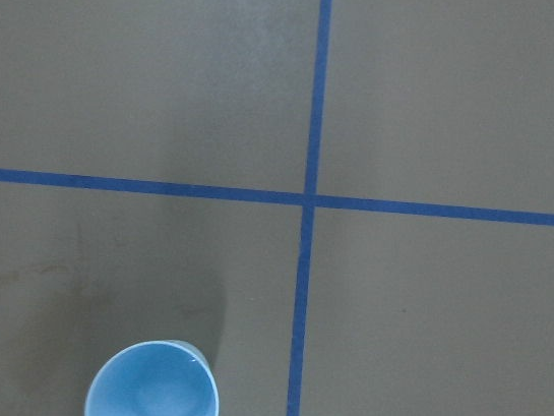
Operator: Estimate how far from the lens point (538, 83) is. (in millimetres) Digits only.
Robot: 409
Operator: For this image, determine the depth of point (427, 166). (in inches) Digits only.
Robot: 15.4
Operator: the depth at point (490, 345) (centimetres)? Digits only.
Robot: 37.6
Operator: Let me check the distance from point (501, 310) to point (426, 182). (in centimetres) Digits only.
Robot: 11.9
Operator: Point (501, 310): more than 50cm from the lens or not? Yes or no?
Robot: No
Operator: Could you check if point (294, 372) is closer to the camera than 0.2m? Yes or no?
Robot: No
